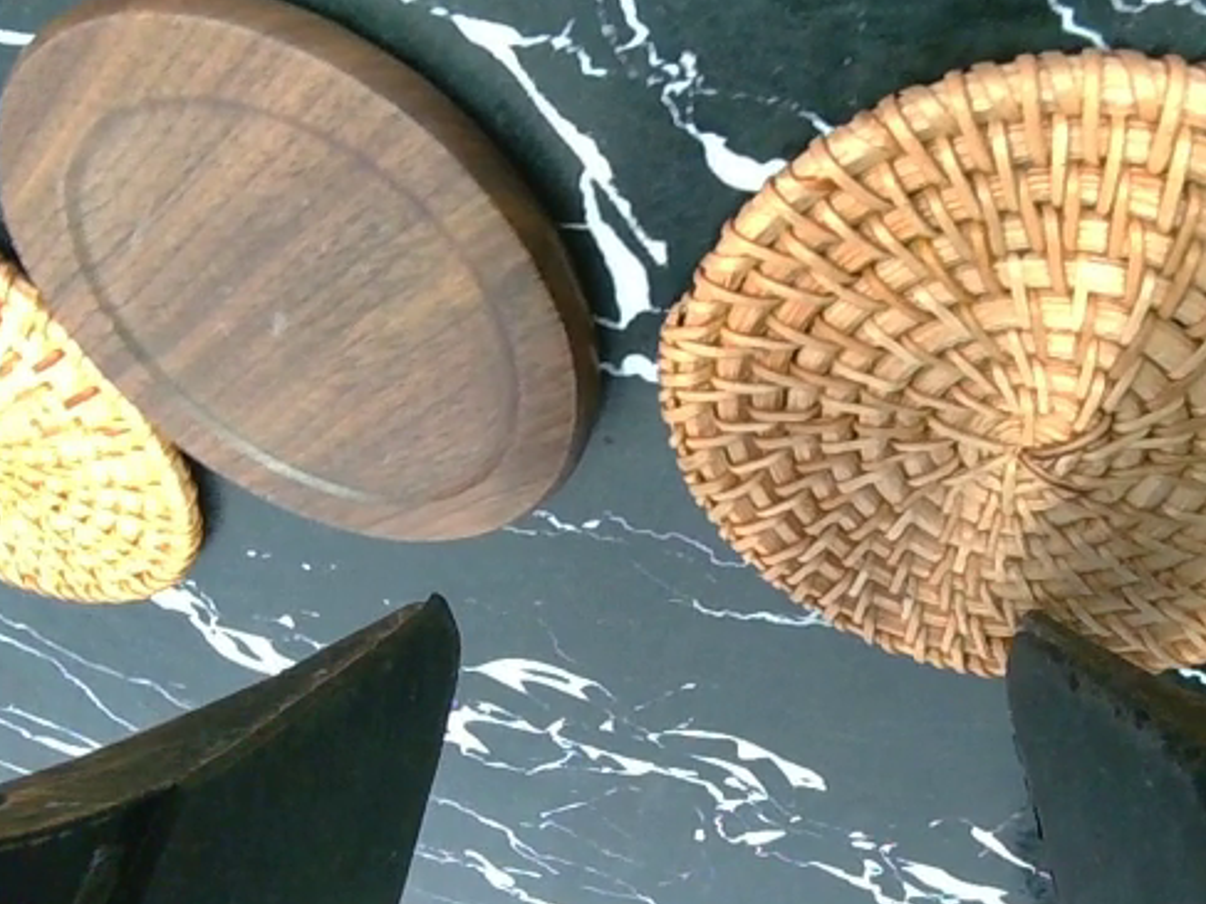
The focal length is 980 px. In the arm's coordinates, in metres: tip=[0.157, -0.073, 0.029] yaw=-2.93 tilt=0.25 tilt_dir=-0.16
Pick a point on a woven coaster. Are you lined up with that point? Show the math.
Woven coaster: pixel (1078, 367)
Going straight down, the gripper lands at: (748, 546)
Gap right in the picture ≈ 0.041 m
Gap up in the picture ≈ 0.051 m
Picture right, in the arm's axes = (cos(yaw), sin(yaw)) = (cos(-2.93), sin(-2.93)) = (-0.978, -0.210)
Picture up, in the arm's axes = (-sin(yaw), cos(yaw)) = (0.210, -0.978)
Move = gap right × picture right + gap up × picture up = 0.041 × (-0.978, -0.210) + 0.051 × (0.210, -0.978) = (-0.029, -0.058) m
New position = tip + move = (0.157, -0.073) + (-0.029, -0.058) = (0.128, -0.131) m
Distance to move = √((-0.029)² + (-0.058)²) = 0.065 m
Lined up (within 0.02 m)? 0.065 ≥ 0.02, so no
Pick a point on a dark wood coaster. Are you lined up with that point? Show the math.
Dark wood coaster: pixel (286, 256)
Going straight down, the gripper lands at: (748, 546)
Gap right in the picture ≈ -0.064 m
Gap up in the picture ≈ 0.049 m
Picture right, in the arm's axes = (cos(yaw), sin(yaw)) = (cos(-2.93), sin(-2.93)) = (-0.978, -0.210)
Picture up, in the arm's axes = (-sin(yaw), cos(yaw)) = (0.210, -0.978)
Move = gap right × picture right + gap up × picture up = -0.064 × (-0.978, -0.210) + 0.049 × (0.210, -0.978) = (0.073, -0.034) m
New position = tip + move = (0.157, -0.073) + (0.073, -0.034) = (0.230, -0.107) m
Distance to move = √(0.073² + (-0.034)²) = 0.081 m
Lined up (within 0.02 m)? 0.081 ≥ 0.02, so no
